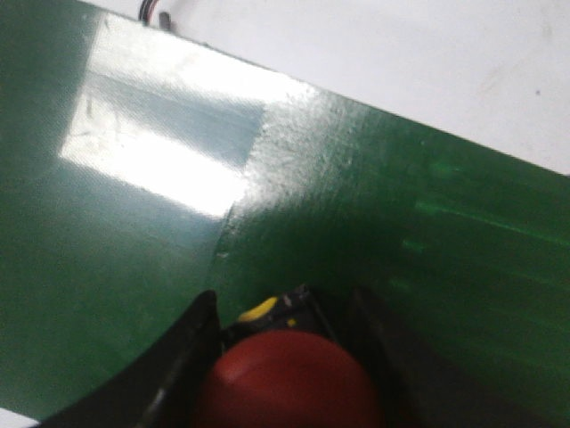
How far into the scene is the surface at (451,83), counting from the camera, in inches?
Approximately 9.4 inches.
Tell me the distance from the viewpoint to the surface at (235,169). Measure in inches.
6.4 inches, roughly.
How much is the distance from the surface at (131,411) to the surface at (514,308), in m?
Roughly 0.146 meters.
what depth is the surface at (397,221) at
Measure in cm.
Looks like 16.3 centimeters.
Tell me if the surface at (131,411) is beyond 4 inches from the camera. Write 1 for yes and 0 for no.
0
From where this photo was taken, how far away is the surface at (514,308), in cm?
I'd estimate 16.2 centimeters.
